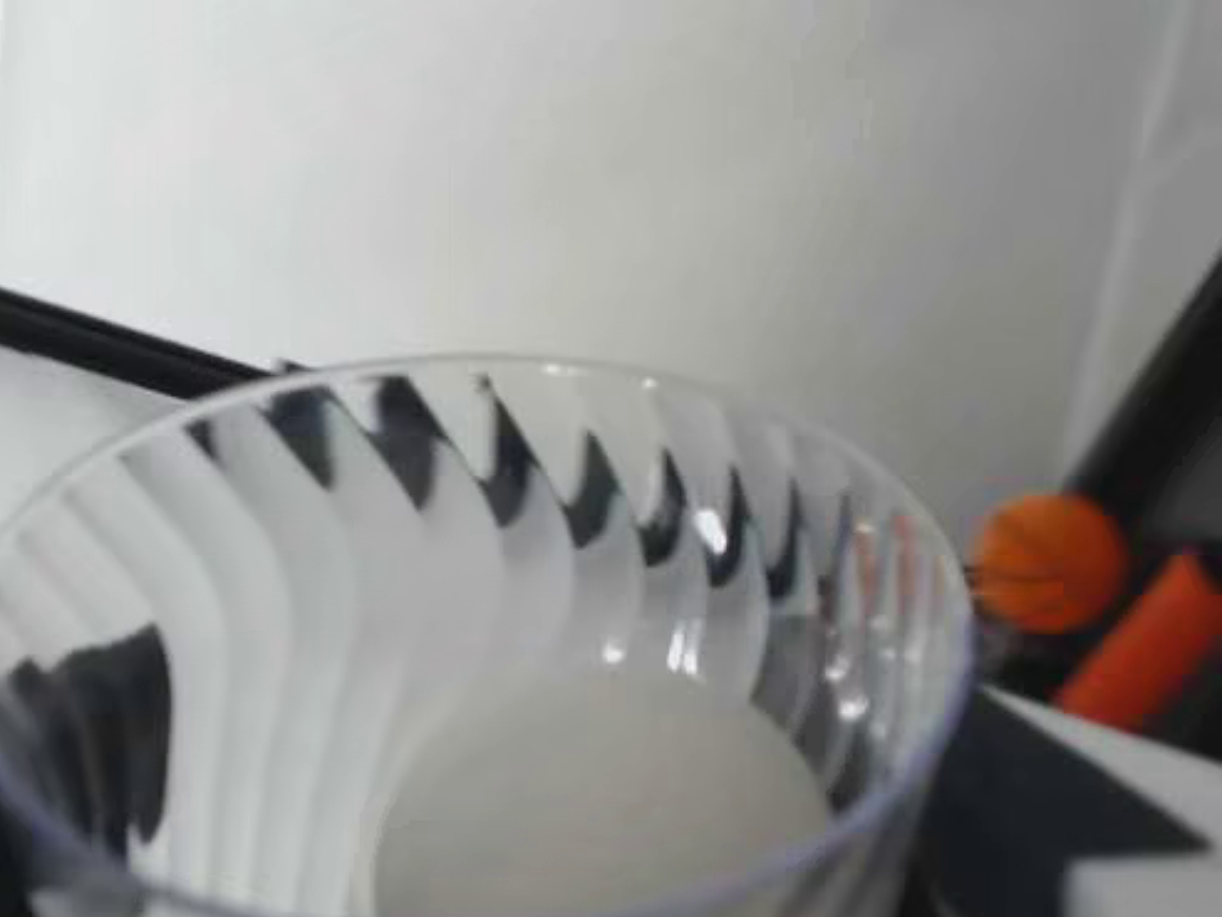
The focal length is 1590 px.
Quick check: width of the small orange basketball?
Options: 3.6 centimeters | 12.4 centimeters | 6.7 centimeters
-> 6.7 centimeters
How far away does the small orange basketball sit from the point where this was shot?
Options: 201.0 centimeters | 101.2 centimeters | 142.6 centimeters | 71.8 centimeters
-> 71.8 centimeters
